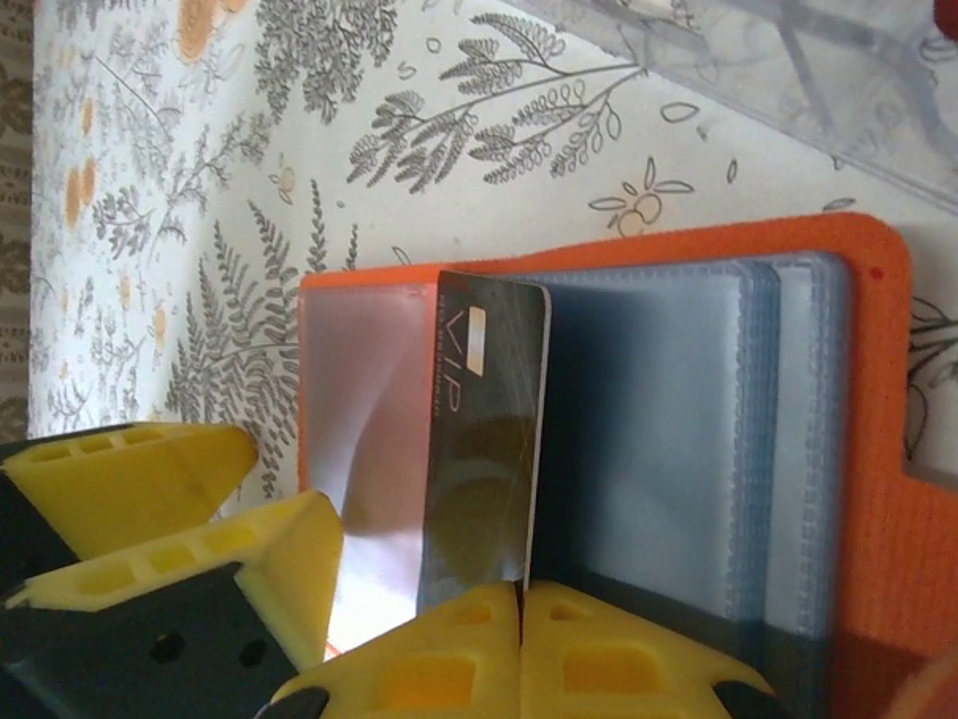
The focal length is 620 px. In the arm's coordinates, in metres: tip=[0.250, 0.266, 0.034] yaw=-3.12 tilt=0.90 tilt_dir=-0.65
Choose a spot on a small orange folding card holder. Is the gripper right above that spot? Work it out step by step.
Small orange folding card holder: pixel (925, 583)
Going straight down, the gripper lands at: (605, 588)
Offset right in the picture ≈ 0.050 m
Offset up in the picture ≈ 0.010 m
Picture right, in the arm's axes = (cos(yaw), sin(yaw)) = (cos(-3.12), sin(-3.12)) = (-1.000, -0.022)
Picture up, in the arm's axes = (-sin(yaw), cos(yaw)) = (0.022, -1.000)
Move = offset right × picture right + offset up × picture up = 0.050 × (-1.000, -0.022) + 0.010 × (0.022, -1.000) = (-0.050, -0.011) m
Target = tip + move = (0.250, 0.266) + (-0.050, -0.011) = (0.200, 0.255) m
Length of the move = √((-0.050)² + (-0.011)²) = 0.051 m
Lined up (within 0.02 m)? 0.051 ≥ 0.02, so no
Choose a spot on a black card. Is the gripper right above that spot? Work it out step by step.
Black card: pixel (492, 332)
Going straight down, the gripper lands at: (605, 588)
Offset right in the picture ≈ -0.002 m
Offset up in the picture ≈ 0.043 m
Picture right, in the arm's axes = (cos(yaw), sin(yaw)) = (cos(-3.12), sin(-3.12)) = (-1.000, -0.022)
Picture up, in the arm's axes = (-sin(yaw), cos(yaw)) = (0.022, -1.000)
Move = offset right × picture right + offset up × picture up = -0.002 × (-1.000, -0.022) + 0.043 × (0.022, -1.000) = (0.003, -0.043) m
Target = tip + move = (0.250, 0.266) + (0.003, -0.043) = (0.253, 0.223) m
Length of the move = √(0.003² + (-0.043)²) = 0.043 m
Lined up (within 0.02 m)? 0.043 ≥ 0.02, so no
